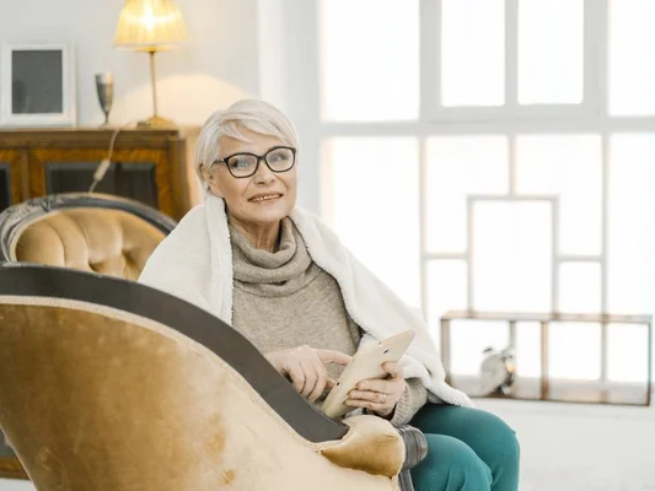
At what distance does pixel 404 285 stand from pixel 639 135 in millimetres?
920

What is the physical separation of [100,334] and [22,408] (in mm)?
202

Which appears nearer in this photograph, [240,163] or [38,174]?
[240,163]

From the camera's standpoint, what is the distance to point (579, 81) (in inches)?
130

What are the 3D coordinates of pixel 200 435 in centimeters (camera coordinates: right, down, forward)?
(-19, 28, 149)

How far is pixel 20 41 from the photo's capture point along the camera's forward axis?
11.4 ft

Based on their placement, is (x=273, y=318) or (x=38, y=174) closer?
(x=273, y=318)

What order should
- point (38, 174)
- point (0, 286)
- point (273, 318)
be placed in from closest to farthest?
point (0, 286), point (273, 318), point (38, 174)

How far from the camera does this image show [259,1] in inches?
129

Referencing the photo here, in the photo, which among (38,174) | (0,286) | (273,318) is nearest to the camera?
(0,286)

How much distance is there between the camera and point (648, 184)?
3.30m

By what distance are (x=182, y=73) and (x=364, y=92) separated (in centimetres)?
63

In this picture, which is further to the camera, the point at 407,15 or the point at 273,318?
the point at 407,15

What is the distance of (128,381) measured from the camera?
4.80ft

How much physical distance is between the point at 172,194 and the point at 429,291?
0.98 meters

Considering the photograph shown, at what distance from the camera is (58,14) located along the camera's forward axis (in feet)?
11.3

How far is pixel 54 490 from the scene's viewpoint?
1594mm

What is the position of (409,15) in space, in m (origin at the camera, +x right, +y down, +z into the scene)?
(0.28, -0.78, 3.43)

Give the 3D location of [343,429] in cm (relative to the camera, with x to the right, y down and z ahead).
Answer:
(3, 29, 164)

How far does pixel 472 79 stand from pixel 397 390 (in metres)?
1.77

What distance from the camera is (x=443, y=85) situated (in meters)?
3.43

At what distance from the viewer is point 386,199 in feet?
11.6

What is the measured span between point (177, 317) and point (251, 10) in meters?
2.01
